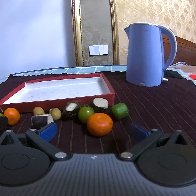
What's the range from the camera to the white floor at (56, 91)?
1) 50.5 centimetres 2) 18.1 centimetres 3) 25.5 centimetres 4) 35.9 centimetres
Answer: 4
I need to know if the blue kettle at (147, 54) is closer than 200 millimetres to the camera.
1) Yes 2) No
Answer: 2
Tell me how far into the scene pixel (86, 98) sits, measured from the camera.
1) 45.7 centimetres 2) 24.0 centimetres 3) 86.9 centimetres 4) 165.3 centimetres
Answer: 2
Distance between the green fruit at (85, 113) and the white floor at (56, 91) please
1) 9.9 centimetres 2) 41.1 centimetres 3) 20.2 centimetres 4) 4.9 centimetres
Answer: 3
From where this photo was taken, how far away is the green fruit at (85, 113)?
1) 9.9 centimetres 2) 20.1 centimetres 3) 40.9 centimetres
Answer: 2
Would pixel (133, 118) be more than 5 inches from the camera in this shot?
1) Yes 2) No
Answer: 1
